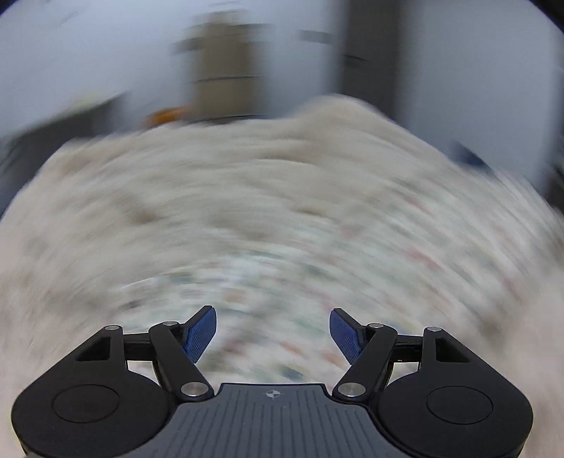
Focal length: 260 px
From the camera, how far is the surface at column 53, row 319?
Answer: 0.247 metres.
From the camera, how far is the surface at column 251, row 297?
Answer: 0.300 metres.
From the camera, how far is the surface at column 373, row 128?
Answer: 0.579 metres.
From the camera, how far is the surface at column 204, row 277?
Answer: 0.325 metres.
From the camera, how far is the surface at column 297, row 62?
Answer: 1.563 metres.
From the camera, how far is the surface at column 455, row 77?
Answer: 1.345 metres.
